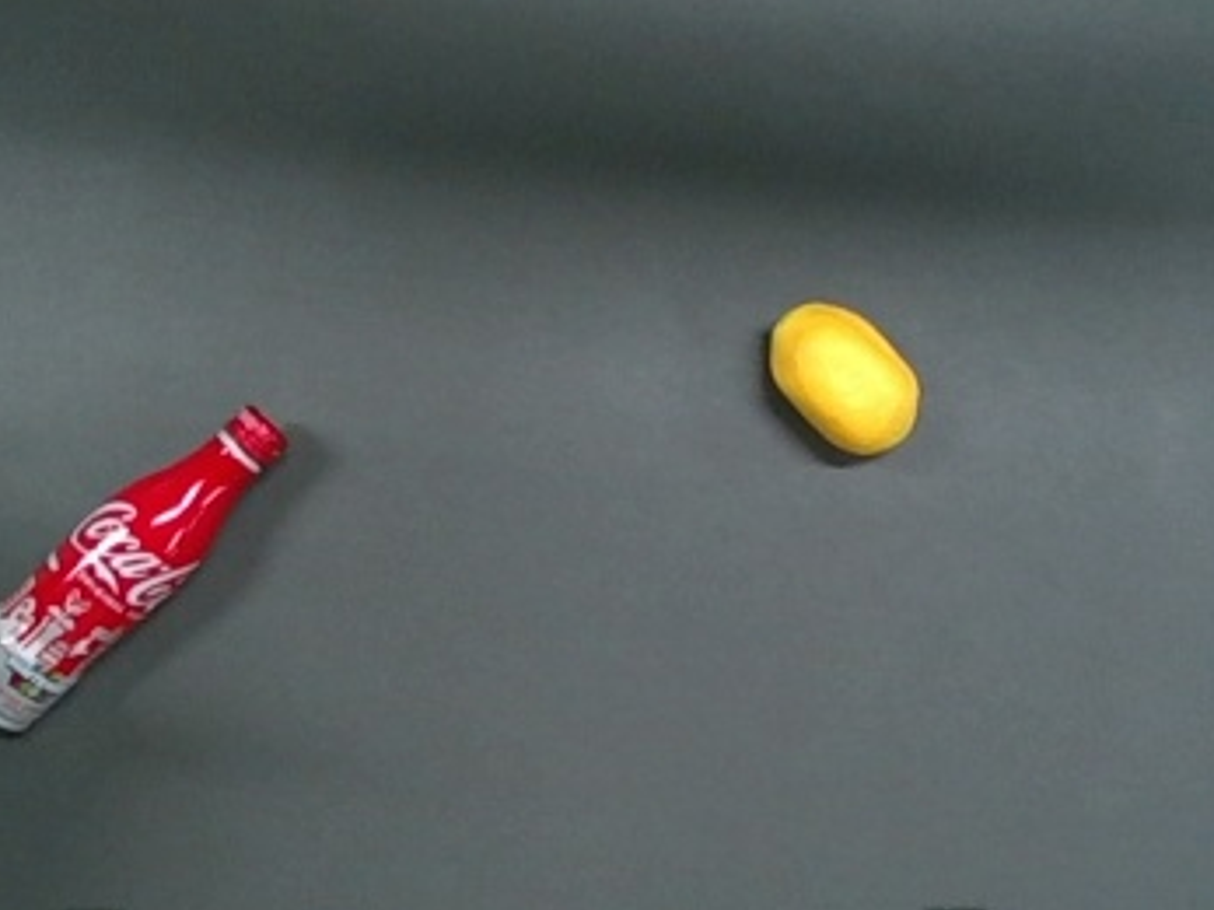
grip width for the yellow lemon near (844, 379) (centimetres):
5.8
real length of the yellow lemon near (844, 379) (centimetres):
8.6
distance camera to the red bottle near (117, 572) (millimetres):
628
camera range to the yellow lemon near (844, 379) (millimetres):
652
